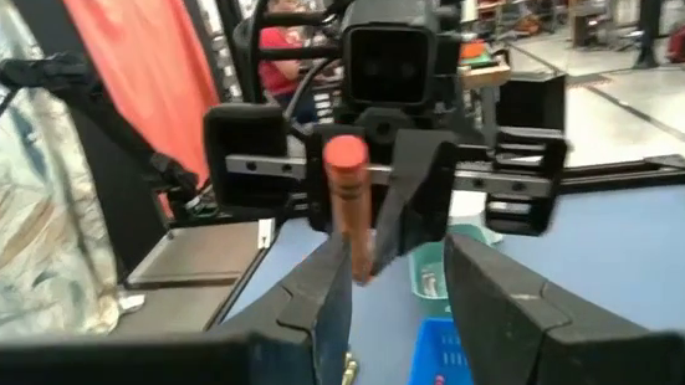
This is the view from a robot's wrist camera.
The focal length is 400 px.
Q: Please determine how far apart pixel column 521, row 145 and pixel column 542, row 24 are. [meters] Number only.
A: 5.702
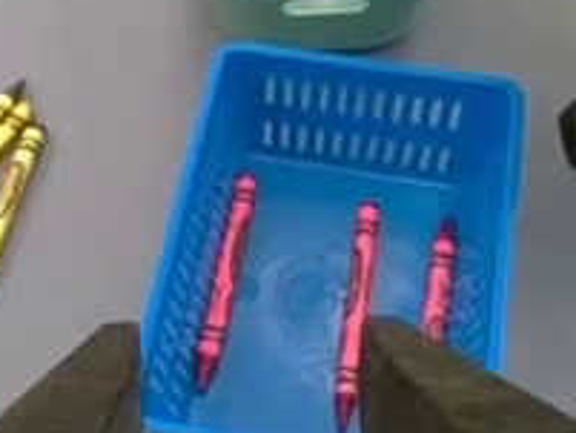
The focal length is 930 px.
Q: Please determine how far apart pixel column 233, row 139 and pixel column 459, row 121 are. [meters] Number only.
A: 0.086
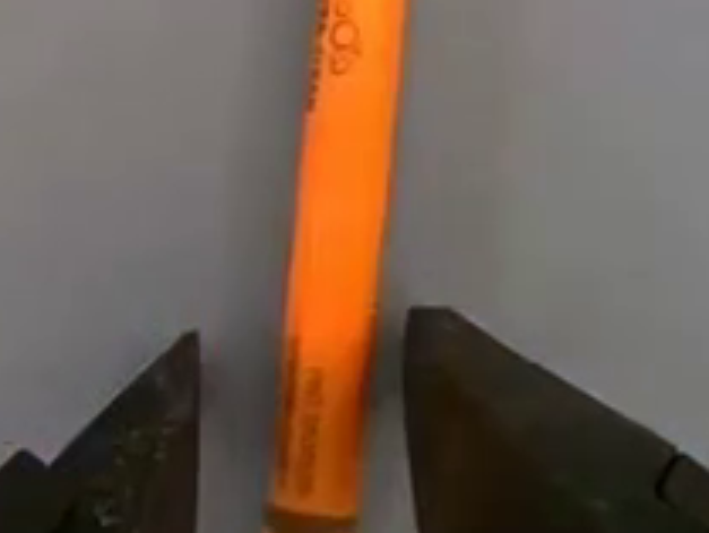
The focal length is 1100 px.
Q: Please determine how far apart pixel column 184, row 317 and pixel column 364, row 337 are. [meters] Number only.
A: 0.018
